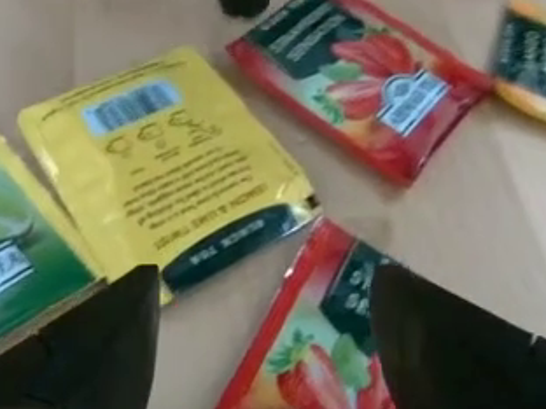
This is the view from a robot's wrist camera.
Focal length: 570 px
the spot at x=98, y=56 camera range (mm) = 187
range to the spot at x=279, y=91 (mm) = 191
the spot at x=349, y=184 depth value (mm) = 181
further back: the spot at x=70, y=124 or the spot at x=459, y=318 = spot at x=70, y=124
the spot at x=356, y=369 distance from lens (mm) = 147
the spot at x=520, y=348 distance from lens (mm) = 77
